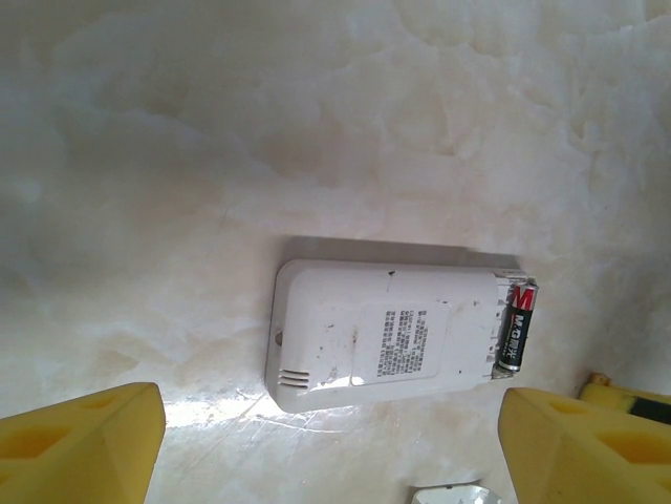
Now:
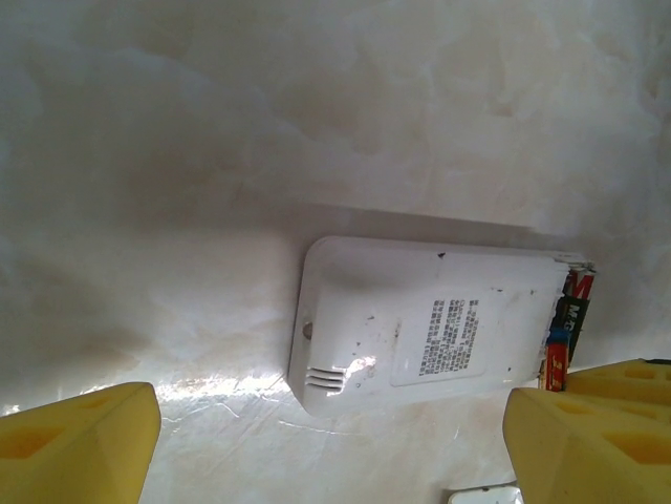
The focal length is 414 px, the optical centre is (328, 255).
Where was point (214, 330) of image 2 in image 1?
[201, 336]
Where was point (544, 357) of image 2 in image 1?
[493, 361]
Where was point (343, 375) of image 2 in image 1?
[309, 375]
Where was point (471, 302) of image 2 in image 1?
[419, 313]
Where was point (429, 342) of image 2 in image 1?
[384, 347]
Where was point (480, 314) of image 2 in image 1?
[429, 323]
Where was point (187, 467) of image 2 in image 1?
[176, 457]
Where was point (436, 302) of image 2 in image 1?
[388, 313]
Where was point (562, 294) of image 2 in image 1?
[505, 305]
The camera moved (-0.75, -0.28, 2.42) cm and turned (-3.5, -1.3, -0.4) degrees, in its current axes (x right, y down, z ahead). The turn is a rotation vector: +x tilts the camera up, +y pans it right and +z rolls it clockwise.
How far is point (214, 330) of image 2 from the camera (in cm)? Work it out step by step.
Match in image 1: (201, 336)
Lens distortion: small
With the camera's turn undone = (201, 336) rotated by (3.5, 1.3, 0.4) degrees = (212, 309)
Disparity in y = 309 - 330 = -21 px
Pixels from centre = 309 - 255 = 54 px
Depth = (focal length * move down - pixels from centre * move ahead) / disparity = (414 * (-0.28) - 54 * 2.42) / (-21) = (-115.92 - 130.68) / (-21) = -246.6 / (-21) = 11.7 cm
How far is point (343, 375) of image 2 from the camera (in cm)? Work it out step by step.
Match in image 1: (309, 375)
Lens distortion: small
With the camera's turn undone = (309, 375) rotated by (3.5, 1.3, 0.4) degrees = (318, 348)
Disparity in y = 348 - 375 = -27 px
Pixels from centre = 348 - 255 = 93 px
Depth = (focal length * move down - pixels from centre * move ahead) / disparity = (414 * (-0.28) - 93 * 2.42) / (-27) = (-115.92 - 225.06) / (-27) = -340.98 / (-27) = 12.6 cm
